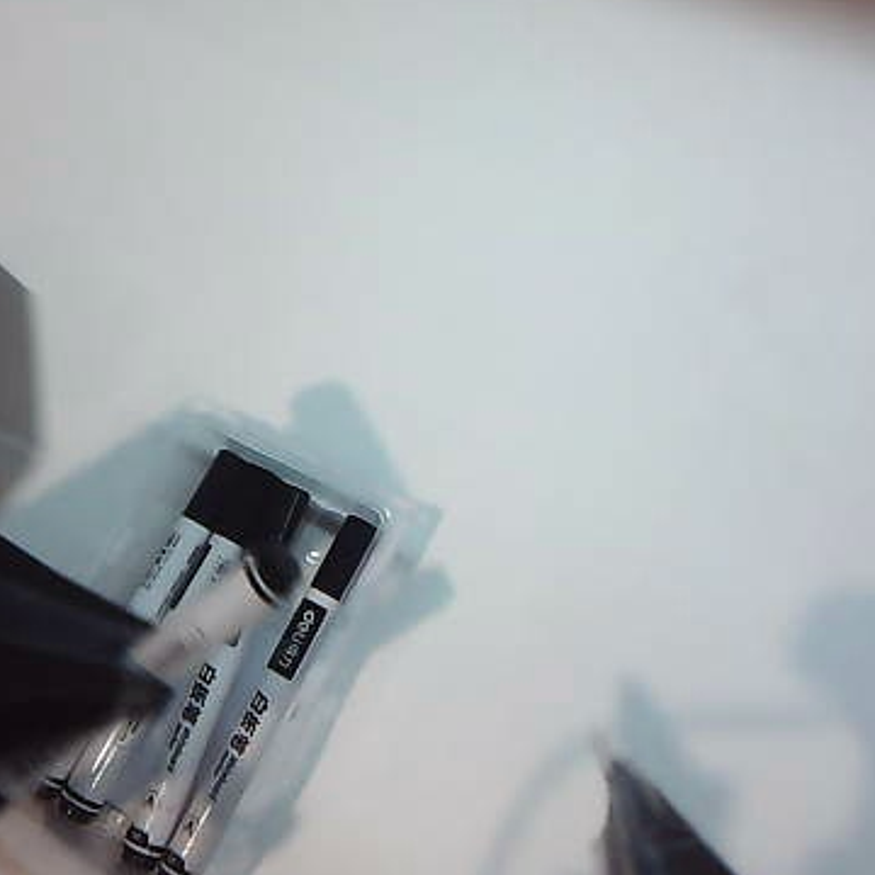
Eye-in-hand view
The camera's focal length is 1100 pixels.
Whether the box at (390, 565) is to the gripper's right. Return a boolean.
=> true
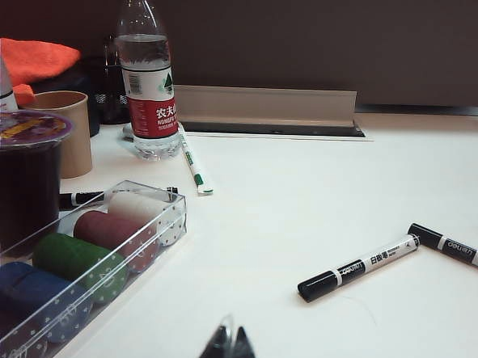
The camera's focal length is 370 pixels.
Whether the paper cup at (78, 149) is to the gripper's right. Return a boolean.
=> false
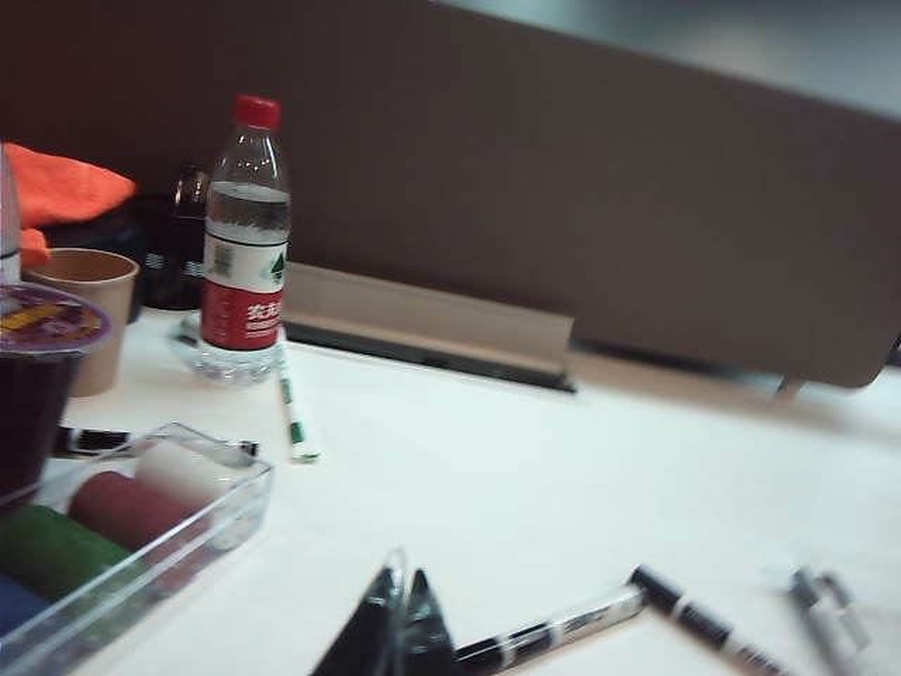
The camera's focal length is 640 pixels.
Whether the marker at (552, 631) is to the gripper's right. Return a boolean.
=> true
